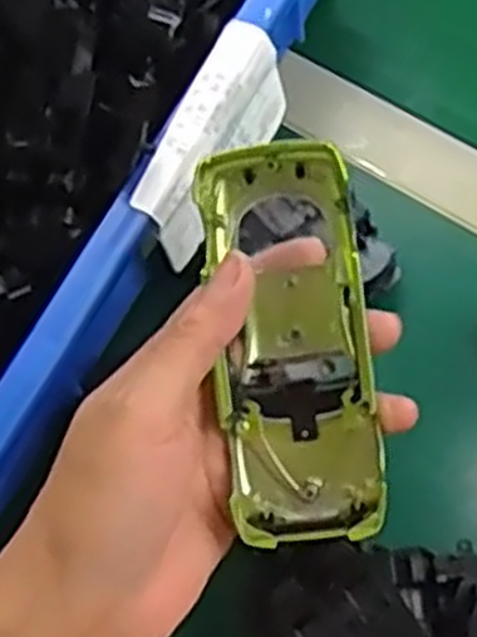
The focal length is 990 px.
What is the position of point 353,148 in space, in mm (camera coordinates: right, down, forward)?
(57, -84, 484)

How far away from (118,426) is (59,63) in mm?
179

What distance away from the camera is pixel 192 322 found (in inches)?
12.10

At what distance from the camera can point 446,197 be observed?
1.551 ft

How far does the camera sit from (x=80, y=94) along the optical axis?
400 mm

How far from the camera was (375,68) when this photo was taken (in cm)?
52.0

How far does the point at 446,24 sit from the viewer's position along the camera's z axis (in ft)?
1.75

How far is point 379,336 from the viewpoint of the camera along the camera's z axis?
0.35m

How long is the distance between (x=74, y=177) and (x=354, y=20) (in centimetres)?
21.9

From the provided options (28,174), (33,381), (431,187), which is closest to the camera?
(33,381)

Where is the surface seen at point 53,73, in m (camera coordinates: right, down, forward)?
(-0.076, -0.101, 0.406)

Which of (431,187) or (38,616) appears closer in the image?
(38,616)

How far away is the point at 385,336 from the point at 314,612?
0.10 m

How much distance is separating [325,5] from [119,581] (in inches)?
14.13

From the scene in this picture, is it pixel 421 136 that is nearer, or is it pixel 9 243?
pixel 9 243

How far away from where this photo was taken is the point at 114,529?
293mm

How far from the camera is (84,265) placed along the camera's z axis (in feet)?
1.25

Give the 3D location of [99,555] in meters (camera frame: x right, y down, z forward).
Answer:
(-0.040, 0.069, 0.293)

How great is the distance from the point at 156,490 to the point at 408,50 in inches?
12.77

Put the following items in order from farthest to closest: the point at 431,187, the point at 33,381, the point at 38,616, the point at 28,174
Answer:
the point at 431,187 > the point at 28,174 > the point at 33,381 > the point at 38,616

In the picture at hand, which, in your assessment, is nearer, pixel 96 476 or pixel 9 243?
pixel 96 476

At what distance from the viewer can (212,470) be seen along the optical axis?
34.6 cm
